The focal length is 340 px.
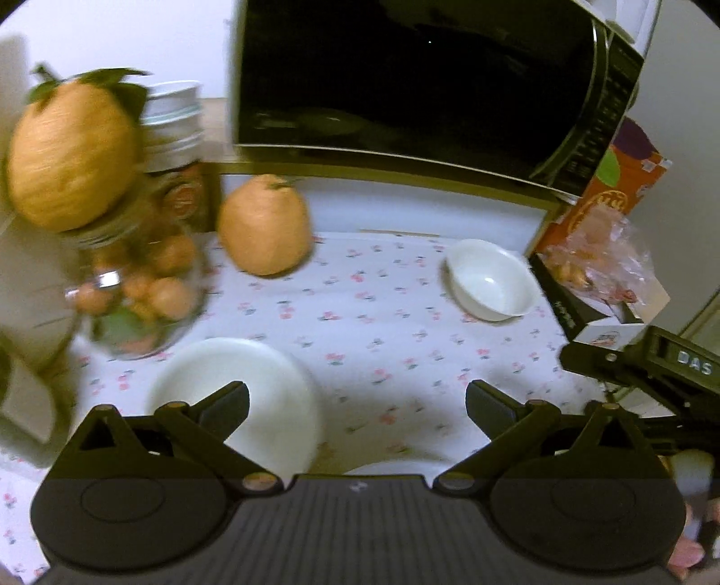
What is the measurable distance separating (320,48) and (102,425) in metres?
0.283

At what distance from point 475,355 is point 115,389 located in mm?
323

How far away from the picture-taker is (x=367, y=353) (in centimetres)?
28.6

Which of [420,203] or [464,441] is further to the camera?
[420,203]

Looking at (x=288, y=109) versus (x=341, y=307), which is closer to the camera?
(x=288, y=109)

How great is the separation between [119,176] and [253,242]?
13.9cm

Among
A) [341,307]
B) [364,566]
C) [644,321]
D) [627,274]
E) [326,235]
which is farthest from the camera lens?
[644,321]

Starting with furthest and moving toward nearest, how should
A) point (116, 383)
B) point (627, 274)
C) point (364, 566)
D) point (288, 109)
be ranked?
point (627, 274), point (288, 109), point (116, 383), point (364, 566)

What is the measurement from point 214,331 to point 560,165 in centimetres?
40.8

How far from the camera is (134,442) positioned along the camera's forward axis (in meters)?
0.064

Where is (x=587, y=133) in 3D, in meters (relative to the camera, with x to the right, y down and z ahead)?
(0.276, -0.205, 0.288)

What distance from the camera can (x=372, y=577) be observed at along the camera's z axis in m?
0.036

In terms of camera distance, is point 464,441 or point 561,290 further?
point 561,290

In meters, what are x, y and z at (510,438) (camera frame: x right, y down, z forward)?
(0.039, 0.034, 0.074)

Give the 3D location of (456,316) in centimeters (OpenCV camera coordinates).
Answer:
(10.4, 1.1, 33.9)

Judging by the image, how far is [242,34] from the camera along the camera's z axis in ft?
0.618

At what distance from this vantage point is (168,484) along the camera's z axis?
0.171ft

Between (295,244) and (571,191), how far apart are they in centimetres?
35.5

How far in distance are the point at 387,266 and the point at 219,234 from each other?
183 millimetres

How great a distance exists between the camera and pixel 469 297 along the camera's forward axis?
322 mm

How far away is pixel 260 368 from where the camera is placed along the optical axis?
218 mm

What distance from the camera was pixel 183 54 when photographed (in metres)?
0.269

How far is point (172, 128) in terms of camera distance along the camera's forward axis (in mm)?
222
